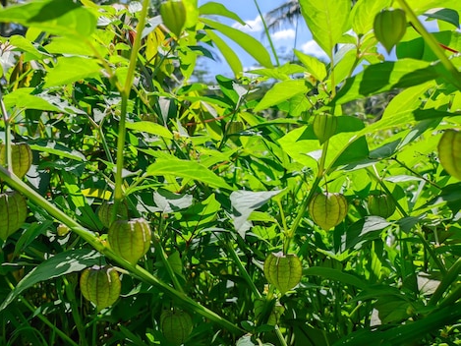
the broad green leaf near (386,79) depth from viewpoint - 33.7cm
depth to the serrated leaf near (54,270) - 42.9cm
depth to the spot at (321,25) - 39.3cm
depth of the spot at (105,281) - 44.3cm
